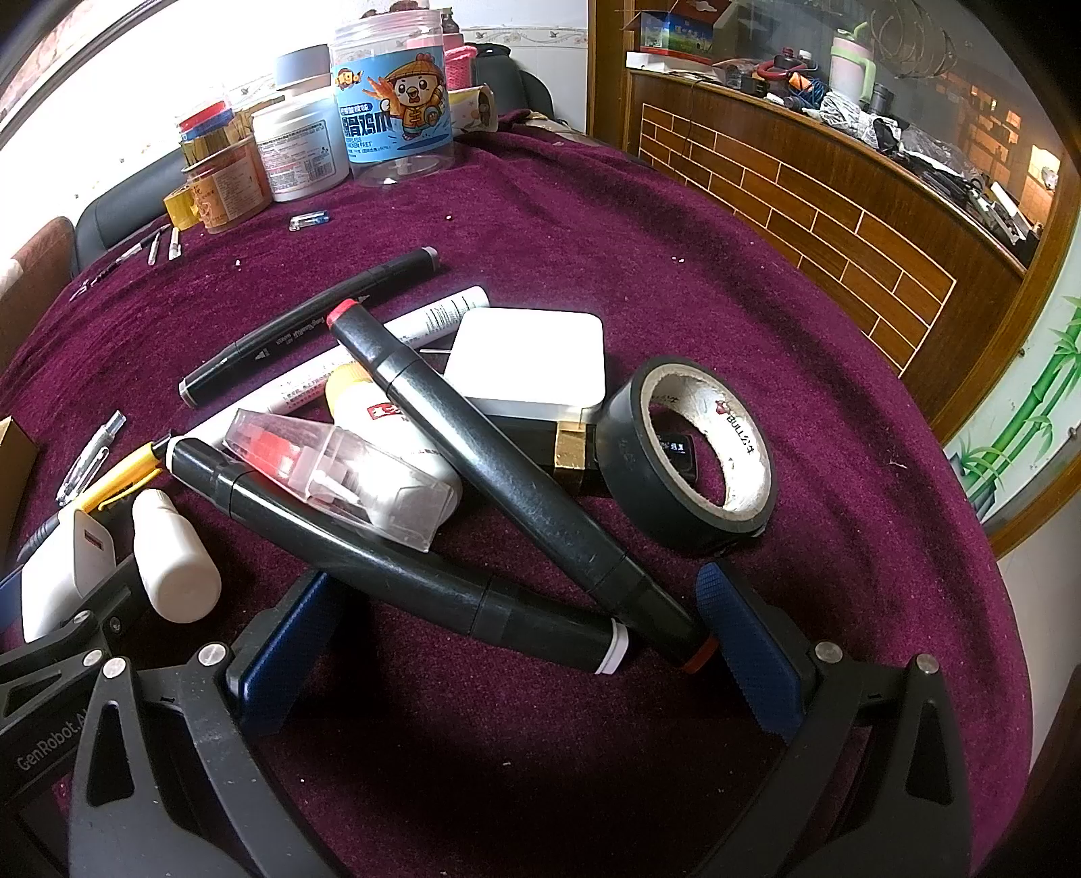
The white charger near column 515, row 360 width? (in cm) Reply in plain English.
4.8 centimetres
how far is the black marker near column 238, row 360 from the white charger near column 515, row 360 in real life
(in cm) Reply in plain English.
Straight line: 12.8 centimetres.
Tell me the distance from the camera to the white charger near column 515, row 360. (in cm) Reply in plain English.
It's roughly 12.6 centimetres from the lens.
